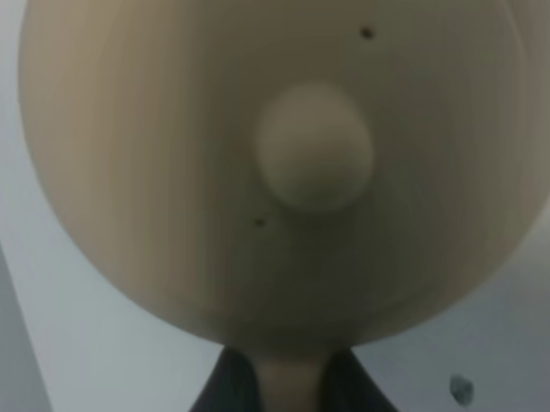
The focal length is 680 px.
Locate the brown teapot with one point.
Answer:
(145, 113)

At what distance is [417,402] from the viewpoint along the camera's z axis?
0.21 m

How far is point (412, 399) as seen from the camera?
0.21 meters

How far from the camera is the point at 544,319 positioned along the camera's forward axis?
184mm

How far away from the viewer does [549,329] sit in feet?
0.60

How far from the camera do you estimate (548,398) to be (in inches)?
7.38
